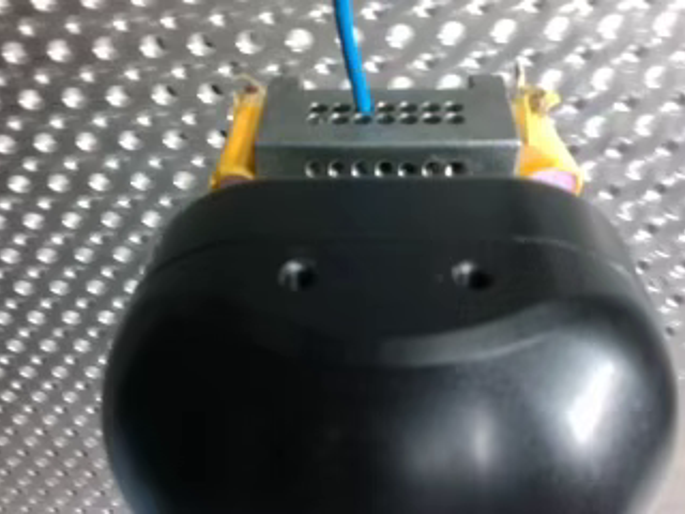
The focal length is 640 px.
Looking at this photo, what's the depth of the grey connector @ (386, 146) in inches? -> Approximately 4.6 in.
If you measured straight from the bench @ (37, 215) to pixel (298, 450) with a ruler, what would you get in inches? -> About 10.6 in, straight-line.
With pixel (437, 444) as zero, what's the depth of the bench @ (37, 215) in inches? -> The bench @ (37, 215) sits 9.1 in further back.
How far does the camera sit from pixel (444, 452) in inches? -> Around 2.6 in.
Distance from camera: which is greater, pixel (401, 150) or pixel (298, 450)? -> Probably pixel (401, 150).
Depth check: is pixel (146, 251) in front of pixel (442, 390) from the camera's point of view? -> No.
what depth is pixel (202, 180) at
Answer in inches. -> Roughly 11.1 in.
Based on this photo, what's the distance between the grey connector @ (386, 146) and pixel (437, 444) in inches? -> 2.5 in or so.
